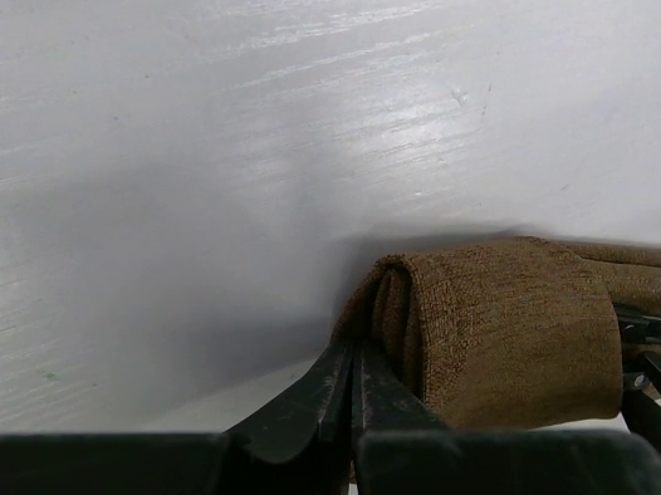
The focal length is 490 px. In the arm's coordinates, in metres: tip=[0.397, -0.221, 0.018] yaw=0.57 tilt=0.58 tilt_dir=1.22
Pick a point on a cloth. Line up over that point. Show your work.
Cloth: pixel (498, 331)
Spot straight below the gripper: (350, 338)
Offset right in the picture ≈ 0.036 m
Offset up in the picture ≈ 0.006 m
Picture right, in the arm's axes = (cos(yaw), sin(yaw)) = (cos(0.57), sin(0.57)) = (0.842, 0.540)
Picture up, in the arm's axes = (-sin(yaw), cos(yaw)) = (-0.540, 0.842)
Move = offset right × picture right + offset up × picture up = 0.036 × (0.842, 0.540) + 0.006 × (-0.540, 0.842) = (0.027, 0.024) m
New position = tip + move = (0.397, -0.221) + (0.027, 0.024) = (0.424, -0.197) m
Length of the move = √(0.027² + 0.024²) = 0.036 m
Lined up before the move (within 0.02 m)? 0.036 ≥ 0.02, so no
